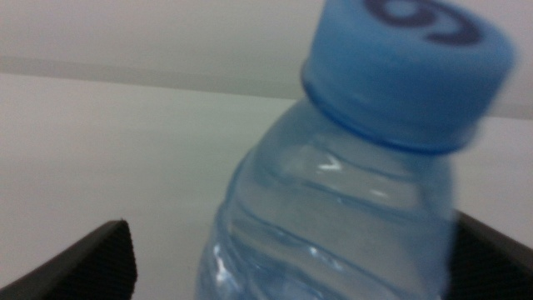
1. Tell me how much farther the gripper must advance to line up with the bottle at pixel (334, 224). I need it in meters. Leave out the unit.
0.101
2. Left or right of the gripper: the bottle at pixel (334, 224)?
right
